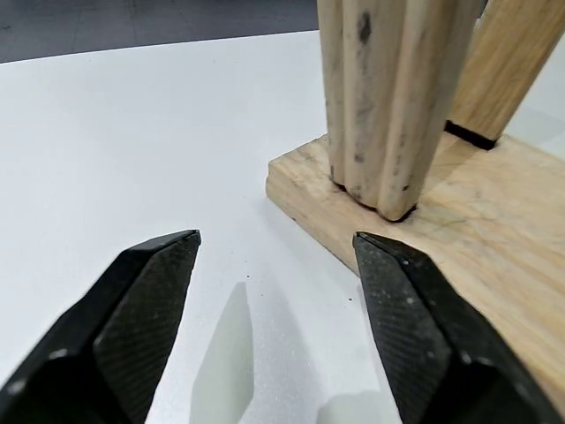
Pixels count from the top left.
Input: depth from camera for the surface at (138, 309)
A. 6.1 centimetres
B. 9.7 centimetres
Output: A. 6.1 centimetres
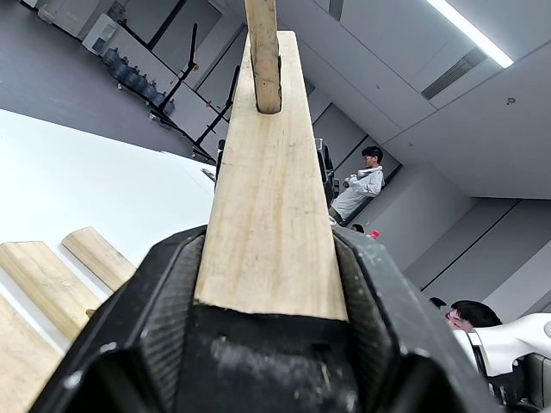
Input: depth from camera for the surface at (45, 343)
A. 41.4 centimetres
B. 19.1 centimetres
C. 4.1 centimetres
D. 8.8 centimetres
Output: B. 19.1 centimetres
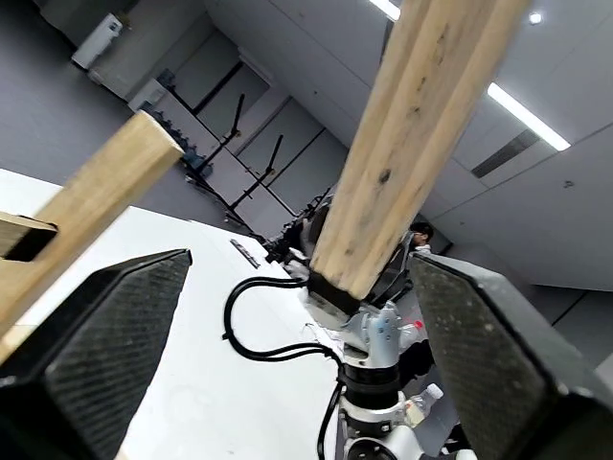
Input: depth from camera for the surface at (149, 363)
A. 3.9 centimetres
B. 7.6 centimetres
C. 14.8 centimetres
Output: B. 7.6 centimetres
